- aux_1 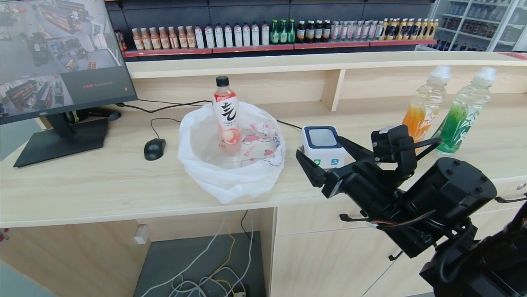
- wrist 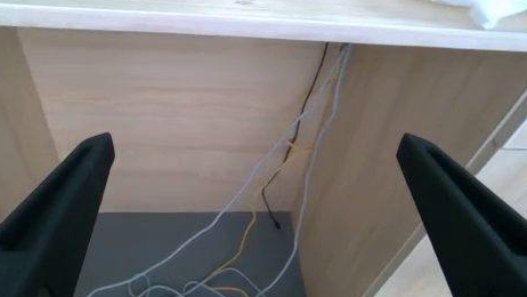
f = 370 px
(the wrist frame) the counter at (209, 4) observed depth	12.7 inches
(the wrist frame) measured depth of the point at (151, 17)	11.4 inches
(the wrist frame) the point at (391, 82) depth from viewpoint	29.6 inches
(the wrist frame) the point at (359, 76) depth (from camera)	34.5 inches
